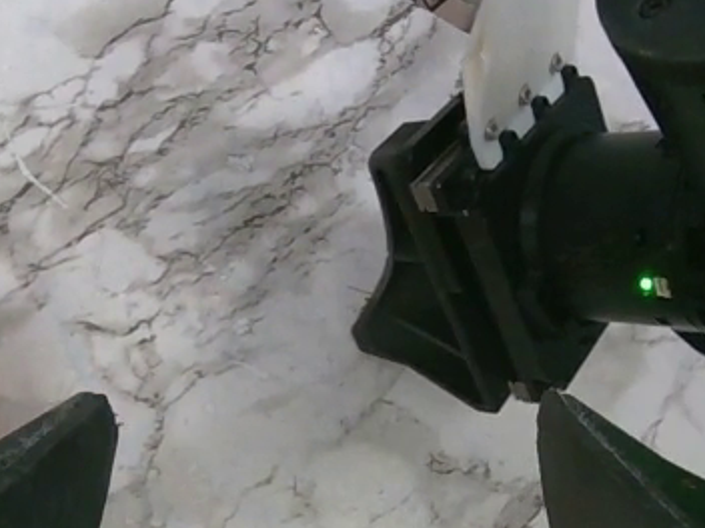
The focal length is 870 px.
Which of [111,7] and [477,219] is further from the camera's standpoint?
[111,7]

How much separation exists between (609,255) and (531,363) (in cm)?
4.7

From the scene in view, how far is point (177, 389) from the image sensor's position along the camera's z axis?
33.7 centimetres

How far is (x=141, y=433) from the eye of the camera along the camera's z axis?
0.329 m

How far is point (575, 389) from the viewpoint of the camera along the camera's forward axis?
39.3 cm

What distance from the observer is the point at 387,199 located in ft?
0.851

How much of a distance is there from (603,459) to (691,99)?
77 millimetres

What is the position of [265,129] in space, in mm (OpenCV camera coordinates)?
(-37, -57, 371)

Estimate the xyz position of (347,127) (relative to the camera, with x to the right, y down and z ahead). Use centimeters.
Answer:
(-0.2, -6.0, 38.3)

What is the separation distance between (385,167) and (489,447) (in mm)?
173

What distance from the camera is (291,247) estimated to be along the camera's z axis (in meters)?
0.364

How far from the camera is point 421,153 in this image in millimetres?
246

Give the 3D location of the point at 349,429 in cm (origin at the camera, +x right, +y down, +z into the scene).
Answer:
(-0.1, 6.8, 35.6)

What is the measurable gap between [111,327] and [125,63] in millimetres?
109

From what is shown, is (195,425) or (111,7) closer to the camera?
(195,425)

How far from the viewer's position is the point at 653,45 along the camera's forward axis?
0.154 meters

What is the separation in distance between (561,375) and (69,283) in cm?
18.7

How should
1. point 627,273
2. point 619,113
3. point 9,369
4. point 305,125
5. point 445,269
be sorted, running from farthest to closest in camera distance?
1. point 619,113
2. point 305,125
3. point 9,369
4. point 445,269
5. point 627,273

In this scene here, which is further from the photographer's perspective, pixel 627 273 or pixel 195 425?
pixel 195 425

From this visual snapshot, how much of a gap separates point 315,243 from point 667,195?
0.174 metres

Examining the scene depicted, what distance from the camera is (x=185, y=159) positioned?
357mm

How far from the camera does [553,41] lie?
0.823ft

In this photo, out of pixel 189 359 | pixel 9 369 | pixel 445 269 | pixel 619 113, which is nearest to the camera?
pixel 445 269
